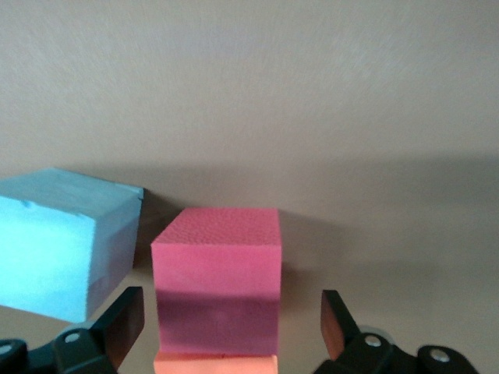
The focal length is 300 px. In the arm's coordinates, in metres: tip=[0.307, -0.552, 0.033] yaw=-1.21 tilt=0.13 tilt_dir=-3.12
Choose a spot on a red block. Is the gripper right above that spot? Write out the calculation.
Red block: pixel (218, 273)
Spot straight below the gripper: (233, 304)
Offset right in the image: about -0.003 m
Offset up in the image: about 0.032 m
Image right, in the arm's axes = (cos(yaw), sin(yaw)) = (cos(-1.21), sin(-1.21)) = (0.353, -0.936)
Image up, in the arm's axes = (-sin(yaw), cos(yaw)) = (0.936, 0.353)
Move = offset right * image right + offset up * image up = -0.003 * (0.353, -0.936) + 0.032 * (0.936, 0.353) = (0.029, 0.014) m
Target = tip + move = (0.307, -0.552) + (0.029, 0.014) = (0.336, -0.538) m
Distance to move = sqrt(0.029^2 + 0.014^2) = 0.032 m
Lined up (within 0.02 m)? 0.032 >= 0.02, so no
